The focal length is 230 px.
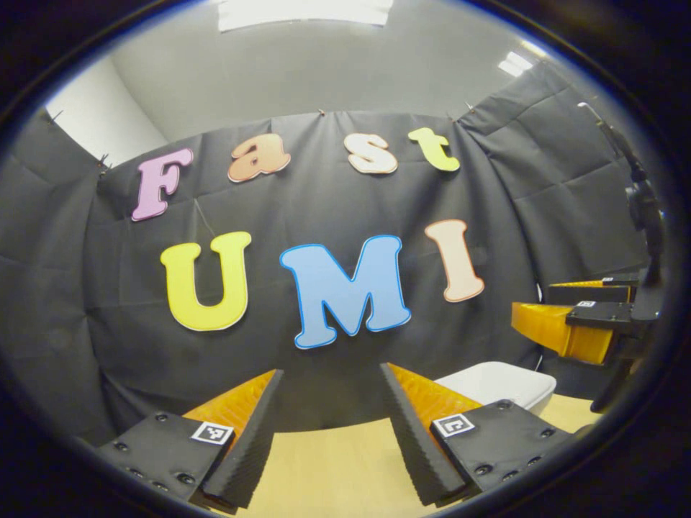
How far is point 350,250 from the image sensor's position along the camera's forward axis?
0.675 meters

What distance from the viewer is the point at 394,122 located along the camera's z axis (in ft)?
2.673

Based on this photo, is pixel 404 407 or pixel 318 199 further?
pixel 318 199

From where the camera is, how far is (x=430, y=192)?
76.1cm

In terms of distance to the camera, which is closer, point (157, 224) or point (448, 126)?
point (157, 224)

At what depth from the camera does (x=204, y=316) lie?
56.0 cm

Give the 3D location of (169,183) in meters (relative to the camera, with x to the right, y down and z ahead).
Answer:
(-0.648, -0.331, 0.634)

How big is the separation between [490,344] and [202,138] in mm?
1459

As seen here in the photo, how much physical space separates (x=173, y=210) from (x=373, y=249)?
2.340ft

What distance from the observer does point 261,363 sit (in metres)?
0.572

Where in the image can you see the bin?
(498, 385)

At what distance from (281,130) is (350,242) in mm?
566

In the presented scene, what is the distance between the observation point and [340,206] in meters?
0.702

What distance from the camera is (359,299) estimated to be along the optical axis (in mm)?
641

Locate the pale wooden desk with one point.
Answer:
[325,467]

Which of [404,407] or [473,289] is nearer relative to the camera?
[404,407]

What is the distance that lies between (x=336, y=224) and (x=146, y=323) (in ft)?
2.447

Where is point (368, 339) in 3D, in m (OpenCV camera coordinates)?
(0.071, 0.263, 0.631)

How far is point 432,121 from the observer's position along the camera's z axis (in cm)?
83.9
